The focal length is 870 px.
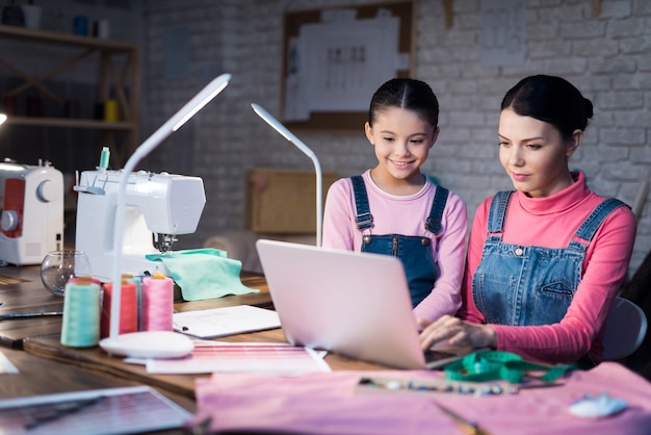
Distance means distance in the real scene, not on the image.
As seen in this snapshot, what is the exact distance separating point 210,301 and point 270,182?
3.02 m

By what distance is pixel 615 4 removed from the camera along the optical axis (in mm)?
4207

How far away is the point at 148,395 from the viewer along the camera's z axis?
4.49ft

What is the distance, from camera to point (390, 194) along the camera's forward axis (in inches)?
84.4

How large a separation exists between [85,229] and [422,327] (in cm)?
117

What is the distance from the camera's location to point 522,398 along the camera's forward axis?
1324mm

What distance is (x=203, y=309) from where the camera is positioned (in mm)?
2098

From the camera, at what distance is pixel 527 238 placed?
6.76 feet

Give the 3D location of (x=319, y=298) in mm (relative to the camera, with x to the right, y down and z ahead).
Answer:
(-10, 144, 1559)

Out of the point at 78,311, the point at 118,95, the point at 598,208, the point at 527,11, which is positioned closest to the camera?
the point at 78,311

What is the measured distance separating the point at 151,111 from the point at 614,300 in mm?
4856

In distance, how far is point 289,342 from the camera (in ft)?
5.64

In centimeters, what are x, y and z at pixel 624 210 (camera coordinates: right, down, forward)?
(67, -2, 195)

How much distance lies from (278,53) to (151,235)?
3.37 m

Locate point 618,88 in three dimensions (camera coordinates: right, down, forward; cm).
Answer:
(142, -62, 421)

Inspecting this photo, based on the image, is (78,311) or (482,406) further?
(78,311)

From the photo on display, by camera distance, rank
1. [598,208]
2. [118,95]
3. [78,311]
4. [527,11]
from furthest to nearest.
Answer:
[118,95], [527,11], [598,208], [78,311]

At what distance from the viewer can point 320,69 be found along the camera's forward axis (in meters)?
5.39

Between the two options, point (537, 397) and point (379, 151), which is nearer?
point (537, 397)

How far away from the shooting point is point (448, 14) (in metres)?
4.80

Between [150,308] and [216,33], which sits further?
[216,33]

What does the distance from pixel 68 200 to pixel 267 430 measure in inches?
165

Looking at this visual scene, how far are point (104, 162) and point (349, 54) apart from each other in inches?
119
